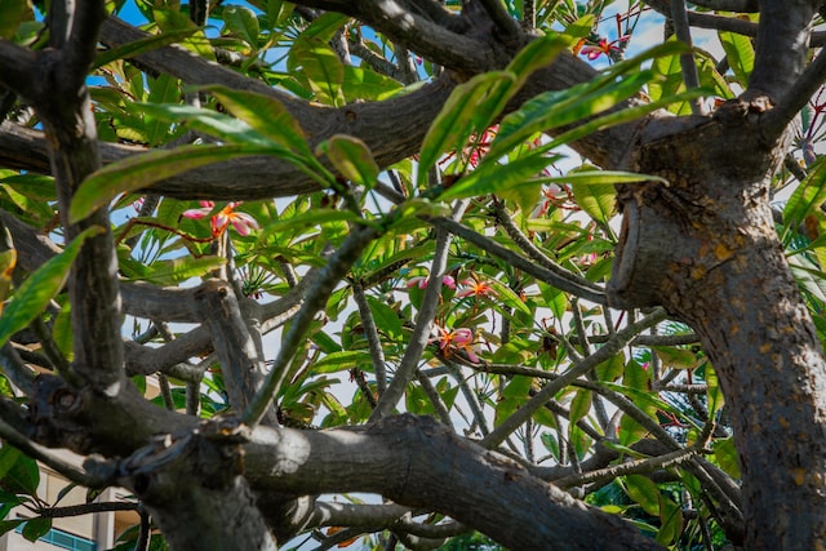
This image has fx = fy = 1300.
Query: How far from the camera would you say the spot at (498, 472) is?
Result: 1.78 m
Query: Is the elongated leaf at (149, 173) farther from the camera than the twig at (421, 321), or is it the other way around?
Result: the twig
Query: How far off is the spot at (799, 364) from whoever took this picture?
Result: 1.71 m
